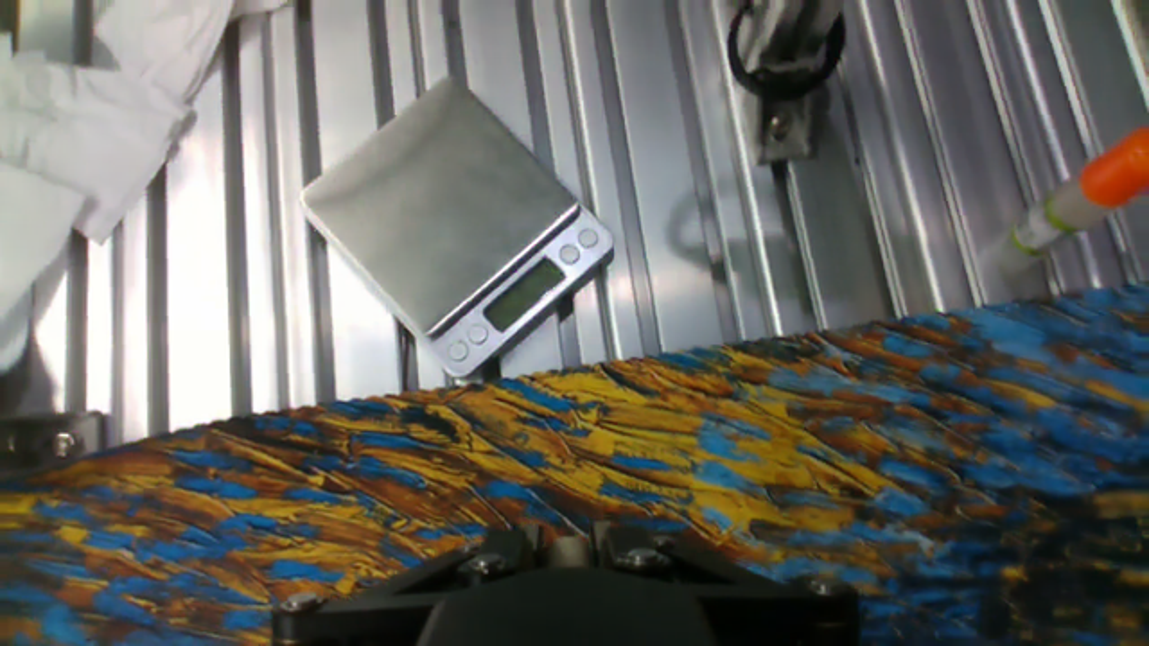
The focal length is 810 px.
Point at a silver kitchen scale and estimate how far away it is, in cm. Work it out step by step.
Location: (469, 239)
Endpoints: (376, 132), (540, 316)
Span in pixels = sqrt((540 - 376)^2 + (316 - 132)^2) = 246 px
Actual span ≈ 12.4 cm
Depth = focal length * actual span / span in pixels = 810 * 12.4 / 246 = 40.8 cm
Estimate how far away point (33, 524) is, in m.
0.370
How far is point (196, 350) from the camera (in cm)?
39.3
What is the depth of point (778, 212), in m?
0.410
